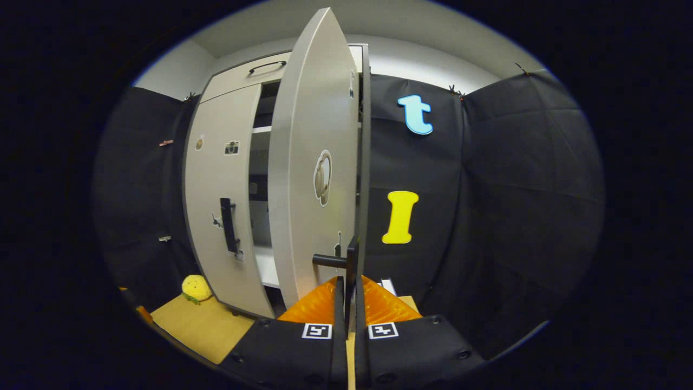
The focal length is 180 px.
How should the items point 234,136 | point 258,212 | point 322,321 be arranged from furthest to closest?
1. point 258,212
2. point 234,136
3. point 322,321

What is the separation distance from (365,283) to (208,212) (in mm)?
440

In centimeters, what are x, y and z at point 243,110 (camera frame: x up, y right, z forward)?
(24.6, -25.4, 31.4)

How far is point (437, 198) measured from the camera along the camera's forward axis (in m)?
0.725

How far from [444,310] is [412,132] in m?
1.128

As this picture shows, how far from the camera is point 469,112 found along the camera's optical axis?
0.673 metres

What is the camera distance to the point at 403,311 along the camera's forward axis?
3.01 inches

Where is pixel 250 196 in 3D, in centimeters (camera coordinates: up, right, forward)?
(1.1, -41.0, 65.2)

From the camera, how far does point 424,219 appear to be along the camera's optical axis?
73.3cm

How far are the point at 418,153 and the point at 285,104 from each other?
0.720m

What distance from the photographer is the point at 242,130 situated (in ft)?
1.052

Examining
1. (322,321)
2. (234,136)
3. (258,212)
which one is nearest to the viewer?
(322,321)

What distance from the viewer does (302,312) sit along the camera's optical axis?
0.261 feet

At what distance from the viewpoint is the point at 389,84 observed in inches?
25.71

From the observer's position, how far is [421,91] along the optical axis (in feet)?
2.179

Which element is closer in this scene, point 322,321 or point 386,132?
point 322,321

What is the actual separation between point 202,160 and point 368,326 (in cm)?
49.9

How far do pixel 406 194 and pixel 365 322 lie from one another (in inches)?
27.46

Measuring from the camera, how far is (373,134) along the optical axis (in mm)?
680

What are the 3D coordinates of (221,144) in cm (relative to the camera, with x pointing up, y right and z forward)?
(15.3, -31.2, 32.4)

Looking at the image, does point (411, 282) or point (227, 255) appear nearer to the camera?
point (227, 255)

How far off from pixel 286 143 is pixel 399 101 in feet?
2.595

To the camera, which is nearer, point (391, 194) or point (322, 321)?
point (322, 321)
